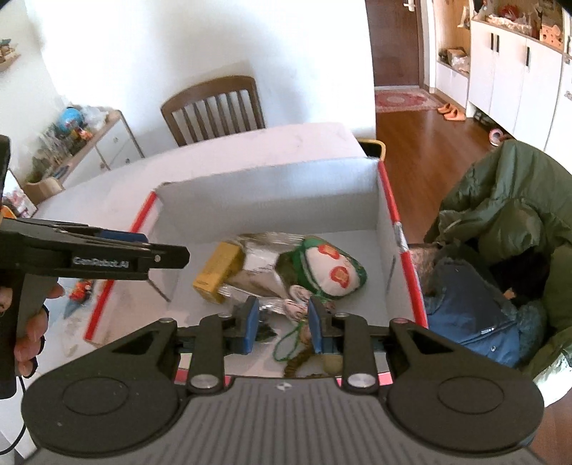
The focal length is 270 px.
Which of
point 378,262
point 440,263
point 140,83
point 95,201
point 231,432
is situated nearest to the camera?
point 231,432

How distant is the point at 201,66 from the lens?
101.9 cm

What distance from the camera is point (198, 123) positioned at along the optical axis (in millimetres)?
1147

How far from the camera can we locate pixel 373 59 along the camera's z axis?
2.223 meters

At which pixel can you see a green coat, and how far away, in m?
[500,221], 0.442 m

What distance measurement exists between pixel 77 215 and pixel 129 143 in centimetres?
83.7

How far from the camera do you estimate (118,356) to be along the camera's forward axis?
5.8 centimetres

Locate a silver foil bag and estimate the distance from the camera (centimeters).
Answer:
(264, 272), 28.2 centimeters

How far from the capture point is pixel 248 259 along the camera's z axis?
0.290m

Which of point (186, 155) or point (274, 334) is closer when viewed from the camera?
point (274, 334)

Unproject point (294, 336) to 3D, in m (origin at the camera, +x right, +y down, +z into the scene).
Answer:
(0.011, 0.103, 0.268)

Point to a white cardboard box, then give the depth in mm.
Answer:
(271,200), 318 mm

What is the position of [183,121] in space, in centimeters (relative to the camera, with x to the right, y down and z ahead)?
(-47.9, -55.5, 112.5)

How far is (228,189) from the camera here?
0.311 m

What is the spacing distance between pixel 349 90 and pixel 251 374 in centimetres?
127.9

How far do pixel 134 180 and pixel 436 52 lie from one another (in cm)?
295.5

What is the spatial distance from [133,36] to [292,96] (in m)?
0.867

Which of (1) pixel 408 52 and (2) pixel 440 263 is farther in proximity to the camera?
(1) pixel 408 52

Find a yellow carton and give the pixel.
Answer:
(218, 268)

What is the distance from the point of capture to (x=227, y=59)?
1.008 m

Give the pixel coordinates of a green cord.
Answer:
(279, 346)

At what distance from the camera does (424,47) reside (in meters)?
1.997
